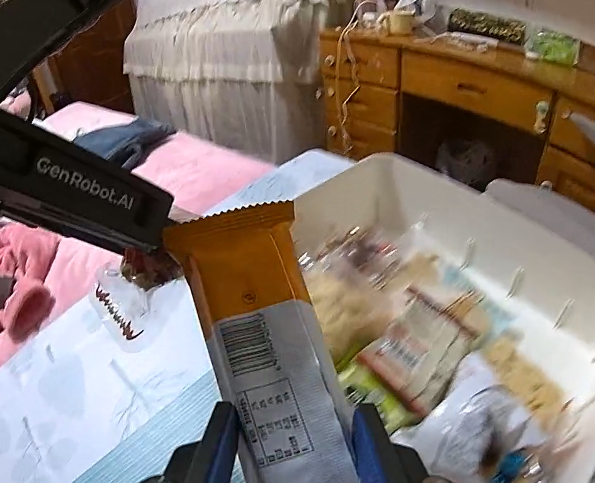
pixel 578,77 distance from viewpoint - 34.5 inches.
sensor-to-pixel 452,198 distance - 14.2 inches.
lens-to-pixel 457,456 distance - 7.1 inches.
